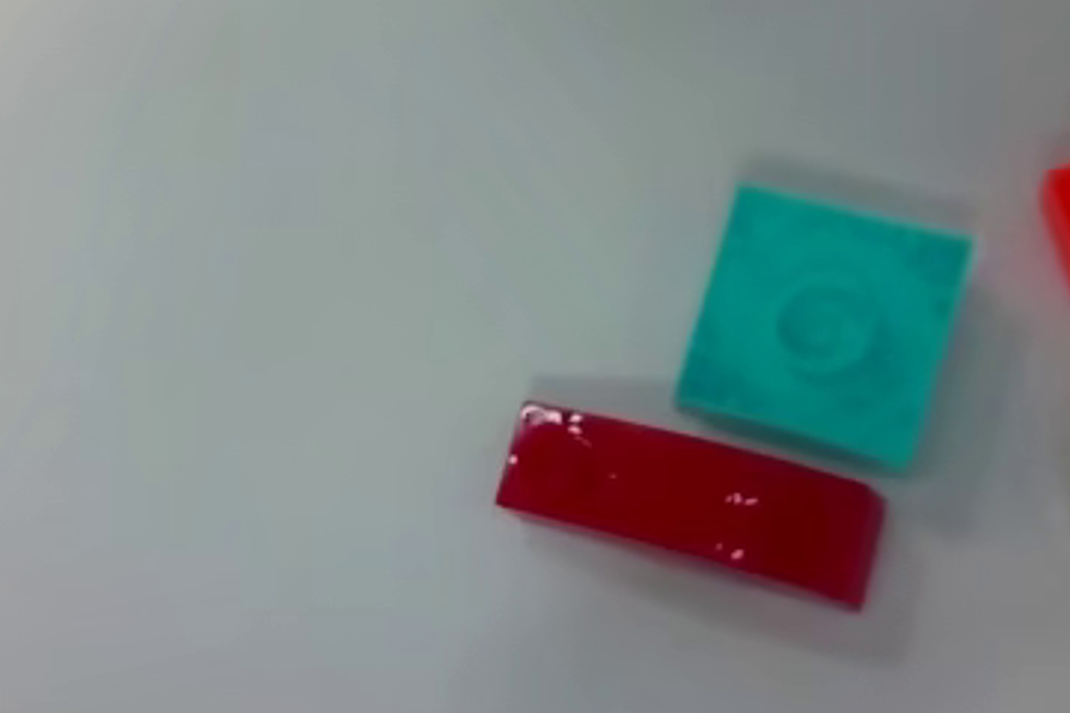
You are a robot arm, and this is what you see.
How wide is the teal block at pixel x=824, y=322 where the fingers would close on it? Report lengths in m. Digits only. 0.032
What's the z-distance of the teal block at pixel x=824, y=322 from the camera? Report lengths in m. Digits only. 0.239
